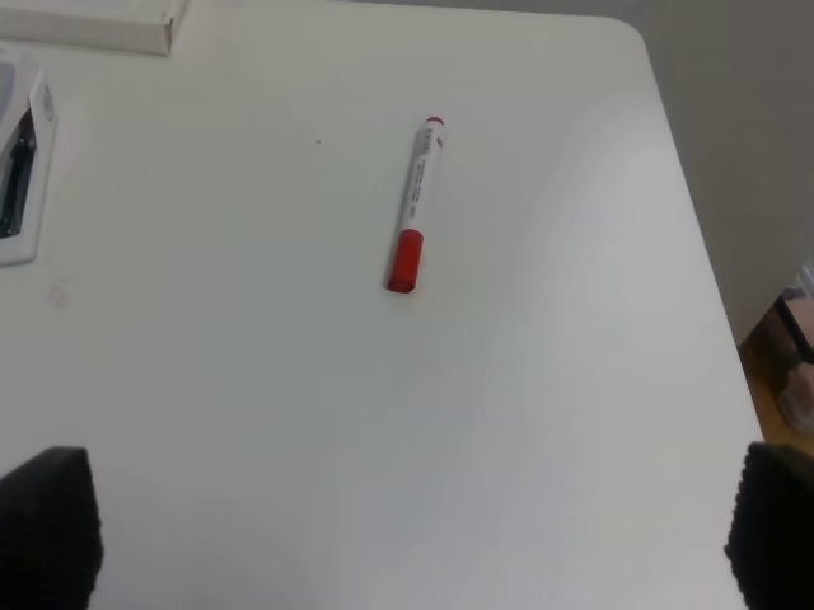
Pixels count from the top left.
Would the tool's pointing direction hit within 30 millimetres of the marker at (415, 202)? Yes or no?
No.

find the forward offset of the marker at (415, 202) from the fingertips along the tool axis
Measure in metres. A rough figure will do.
0.39 metres.

